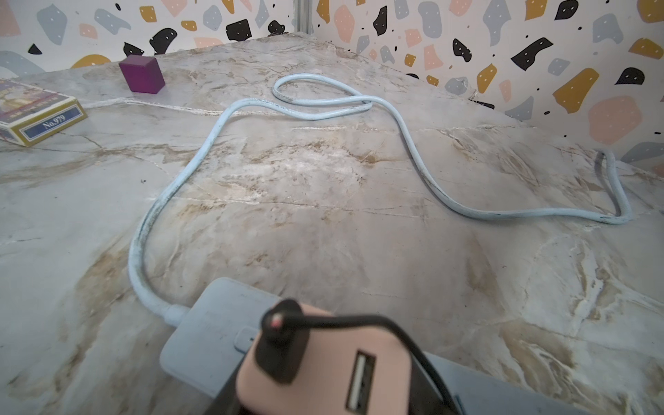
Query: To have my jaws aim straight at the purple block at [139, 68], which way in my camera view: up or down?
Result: up
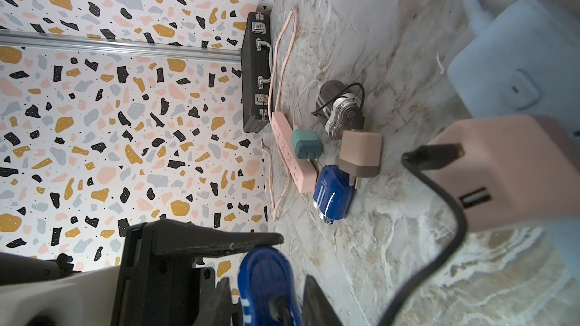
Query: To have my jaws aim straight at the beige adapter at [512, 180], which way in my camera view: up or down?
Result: up
